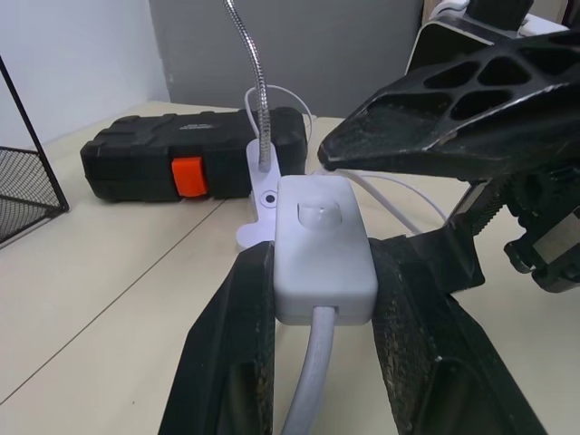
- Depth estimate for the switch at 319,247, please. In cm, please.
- 8.5 cm
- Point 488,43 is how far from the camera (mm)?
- 122 mm
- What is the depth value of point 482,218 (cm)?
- 13.1 cm
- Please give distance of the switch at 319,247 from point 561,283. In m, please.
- 0.086 m
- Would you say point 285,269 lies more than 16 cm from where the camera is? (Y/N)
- N
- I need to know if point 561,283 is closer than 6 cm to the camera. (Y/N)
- N
